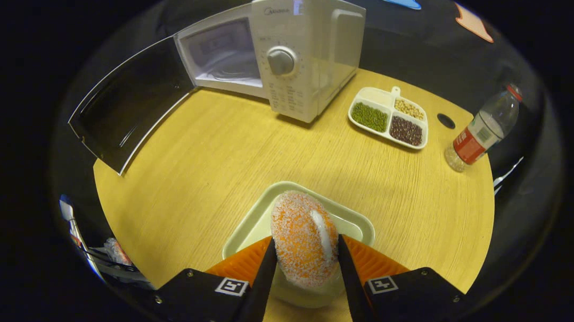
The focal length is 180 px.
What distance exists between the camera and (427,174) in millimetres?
198

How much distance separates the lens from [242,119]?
31.4 centimetres

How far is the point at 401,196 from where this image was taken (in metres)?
0.190

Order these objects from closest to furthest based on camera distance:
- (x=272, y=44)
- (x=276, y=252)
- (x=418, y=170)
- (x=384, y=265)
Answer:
1. (x=384, y=265)
2. (x=276, y=252)
3. (x=272, y=44)
4. (x=418, y=170)

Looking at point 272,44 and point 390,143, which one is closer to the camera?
point 272,44

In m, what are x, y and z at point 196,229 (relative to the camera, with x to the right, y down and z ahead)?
(-0.136, 0.111, 0.205)

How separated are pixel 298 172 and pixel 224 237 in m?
0.146

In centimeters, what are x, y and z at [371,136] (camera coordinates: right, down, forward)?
(13.9, -4.7, 25.2)

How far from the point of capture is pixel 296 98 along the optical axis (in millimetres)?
225

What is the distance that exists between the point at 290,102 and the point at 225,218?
0.209 metres

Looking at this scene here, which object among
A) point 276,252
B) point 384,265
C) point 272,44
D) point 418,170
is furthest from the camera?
point 418,170

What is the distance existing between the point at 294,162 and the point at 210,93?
34.6 cm

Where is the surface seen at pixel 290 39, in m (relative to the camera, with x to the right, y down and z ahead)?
(-0.002, -0.151, 0.140)

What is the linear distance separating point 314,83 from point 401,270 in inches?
9.34

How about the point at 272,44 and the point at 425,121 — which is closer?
the point at 272,44

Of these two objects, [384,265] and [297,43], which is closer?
[384,265]

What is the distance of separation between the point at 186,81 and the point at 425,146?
61.5 centimetres

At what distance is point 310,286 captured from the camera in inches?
4.03

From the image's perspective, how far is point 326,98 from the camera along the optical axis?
258 mm

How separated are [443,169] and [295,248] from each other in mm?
279

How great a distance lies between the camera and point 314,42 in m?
0.142

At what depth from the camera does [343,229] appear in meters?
0.184

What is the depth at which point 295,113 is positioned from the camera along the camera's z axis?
25.8cm
